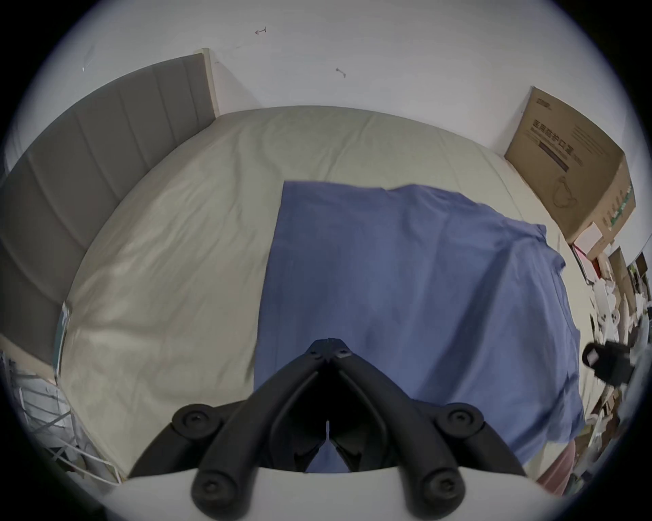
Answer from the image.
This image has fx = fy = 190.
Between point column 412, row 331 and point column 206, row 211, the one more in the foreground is point column 412, row 331.
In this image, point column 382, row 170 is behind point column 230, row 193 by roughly 0.06 m.
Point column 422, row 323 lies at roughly 0.19 m from the camera.
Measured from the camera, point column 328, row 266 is 0.22 m away.
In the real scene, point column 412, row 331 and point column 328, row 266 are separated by 0.12 m, point to point.
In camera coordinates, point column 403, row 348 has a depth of 0.17 m.
